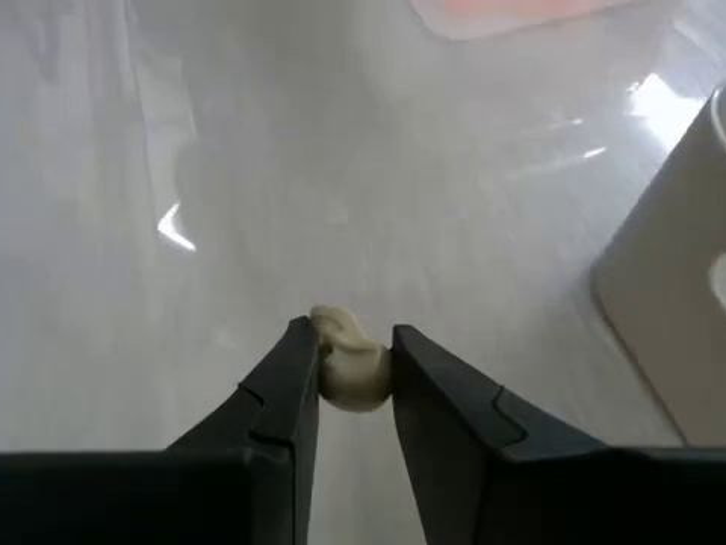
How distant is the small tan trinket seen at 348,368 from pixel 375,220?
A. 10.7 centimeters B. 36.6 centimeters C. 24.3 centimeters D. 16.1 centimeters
A. 10.7 centimeters
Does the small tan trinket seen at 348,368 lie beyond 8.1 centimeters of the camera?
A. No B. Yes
B. Yes
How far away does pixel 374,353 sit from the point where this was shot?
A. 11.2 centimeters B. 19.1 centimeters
A. 11.2 centimeters
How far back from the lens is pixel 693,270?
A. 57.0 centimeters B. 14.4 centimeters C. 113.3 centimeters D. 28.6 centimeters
B. 14.4 centimeters
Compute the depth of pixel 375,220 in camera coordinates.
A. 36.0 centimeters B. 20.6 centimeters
B. 20.6 centimeters
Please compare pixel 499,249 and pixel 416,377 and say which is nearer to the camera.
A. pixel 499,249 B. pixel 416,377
B. pixel 416,377
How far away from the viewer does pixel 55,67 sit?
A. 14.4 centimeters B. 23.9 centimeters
B. 23.9 centimeters
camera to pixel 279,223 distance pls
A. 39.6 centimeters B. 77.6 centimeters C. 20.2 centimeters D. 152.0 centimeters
C. 20.2 centimeters
